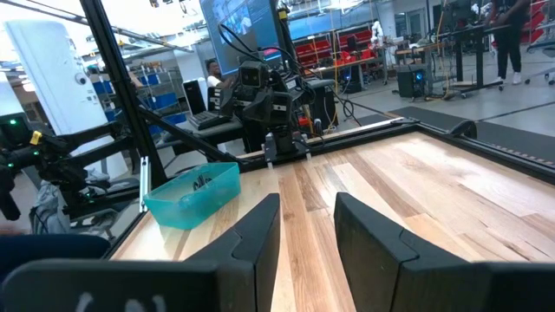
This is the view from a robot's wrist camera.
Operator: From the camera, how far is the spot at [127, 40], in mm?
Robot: 4100 mm.
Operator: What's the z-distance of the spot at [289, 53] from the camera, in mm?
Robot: 939 mm.
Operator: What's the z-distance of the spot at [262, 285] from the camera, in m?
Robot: 0.067 m.
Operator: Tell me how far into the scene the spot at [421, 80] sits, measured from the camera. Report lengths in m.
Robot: 4.017 m.
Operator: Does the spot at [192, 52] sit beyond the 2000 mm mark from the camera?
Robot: Yes.
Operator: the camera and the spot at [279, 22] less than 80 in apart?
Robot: Yes.
